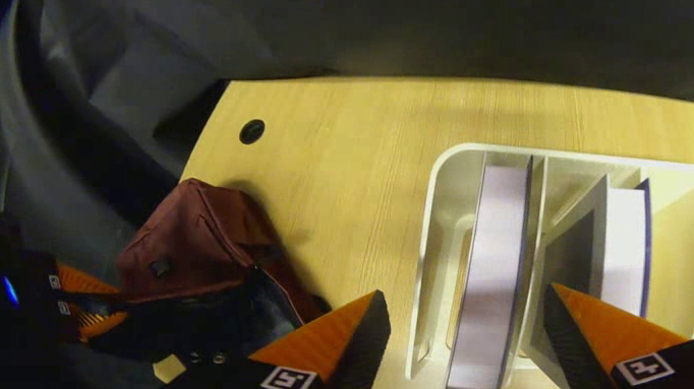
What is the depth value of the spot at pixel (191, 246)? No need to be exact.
408 millimetres
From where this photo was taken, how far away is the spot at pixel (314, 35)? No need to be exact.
361 millimetres
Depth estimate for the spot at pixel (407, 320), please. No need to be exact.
366 millimetres
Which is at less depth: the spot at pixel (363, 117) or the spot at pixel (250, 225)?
The spot at pixel (250, 225)
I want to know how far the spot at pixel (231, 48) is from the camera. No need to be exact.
448 millimetres
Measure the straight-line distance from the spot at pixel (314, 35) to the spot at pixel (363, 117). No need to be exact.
171 millimetres
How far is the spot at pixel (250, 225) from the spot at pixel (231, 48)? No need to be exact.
301 millimetres
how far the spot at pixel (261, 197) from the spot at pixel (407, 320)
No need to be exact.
291 millimetres
